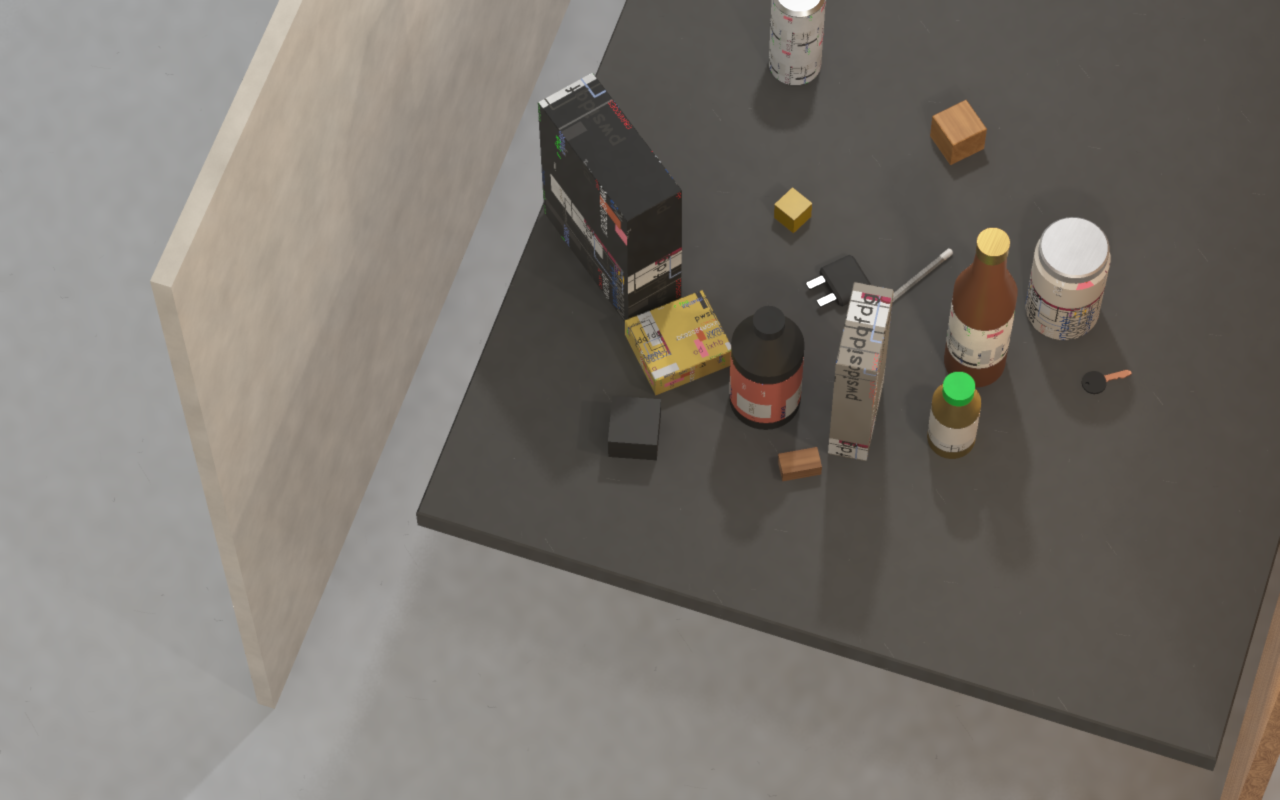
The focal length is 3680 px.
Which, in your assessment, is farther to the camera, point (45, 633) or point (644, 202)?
point (45, 633)

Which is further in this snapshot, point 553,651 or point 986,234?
point 553,651

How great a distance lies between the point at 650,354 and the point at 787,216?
208mm

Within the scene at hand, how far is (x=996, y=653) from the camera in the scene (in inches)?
135.14

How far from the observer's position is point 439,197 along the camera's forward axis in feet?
13.561

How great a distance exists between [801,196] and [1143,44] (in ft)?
1.322

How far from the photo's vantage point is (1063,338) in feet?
11.729

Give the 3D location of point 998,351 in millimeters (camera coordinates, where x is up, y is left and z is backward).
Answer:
(46, -342, -3506)

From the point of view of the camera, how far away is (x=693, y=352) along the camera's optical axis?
3546 mm

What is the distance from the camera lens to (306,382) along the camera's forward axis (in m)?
3.792

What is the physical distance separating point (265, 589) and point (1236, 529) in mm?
1040

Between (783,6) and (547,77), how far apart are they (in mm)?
891

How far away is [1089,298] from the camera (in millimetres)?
3512

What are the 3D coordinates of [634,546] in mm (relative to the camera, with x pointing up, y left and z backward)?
(-139, 5, -3486)

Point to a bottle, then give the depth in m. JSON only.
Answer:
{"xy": [766, 369], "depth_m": 3.440}

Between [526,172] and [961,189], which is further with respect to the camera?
[526,172]

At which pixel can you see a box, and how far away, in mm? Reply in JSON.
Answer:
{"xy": [610, 198], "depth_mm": 3421}

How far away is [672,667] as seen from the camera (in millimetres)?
4102

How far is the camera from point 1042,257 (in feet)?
11.431
